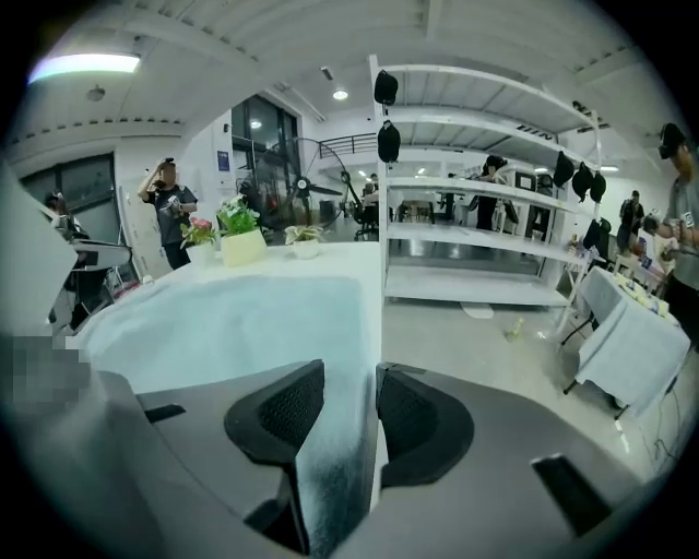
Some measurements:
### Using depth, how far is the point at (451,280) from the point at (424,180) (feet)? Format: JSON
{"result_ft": 3.0}

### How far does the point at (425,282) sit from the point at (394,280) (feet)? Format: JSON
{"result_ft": 0.9}

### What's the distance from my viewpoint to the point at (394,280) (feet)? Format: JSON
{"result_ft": 4.7}

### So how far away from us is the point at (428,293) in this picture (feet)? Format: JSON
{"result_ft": 4.0}

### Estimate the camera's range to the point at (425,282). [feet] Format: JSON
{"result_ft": 4.5}

